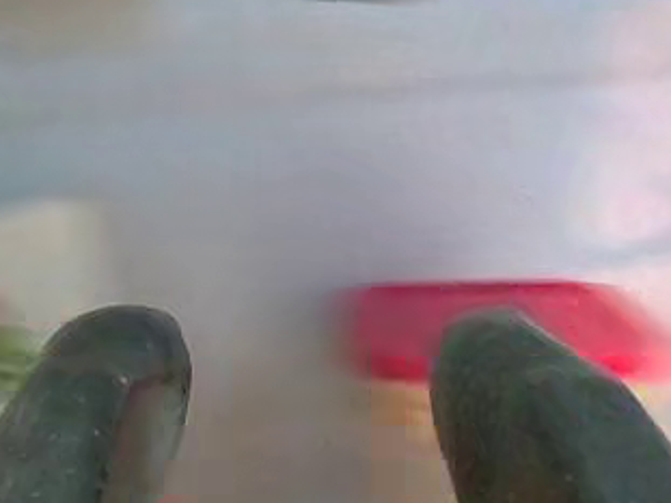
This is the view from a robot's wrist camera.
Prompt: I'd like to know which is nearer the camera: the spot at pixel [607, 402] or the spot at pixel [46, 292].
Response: The spot at pixel [607, 402].

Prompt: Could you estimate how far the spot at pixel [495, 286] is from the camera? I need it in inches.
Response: 12.9 inches.

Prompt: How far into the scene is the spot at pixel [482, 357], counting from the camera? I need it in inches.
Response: 3.5 inches.

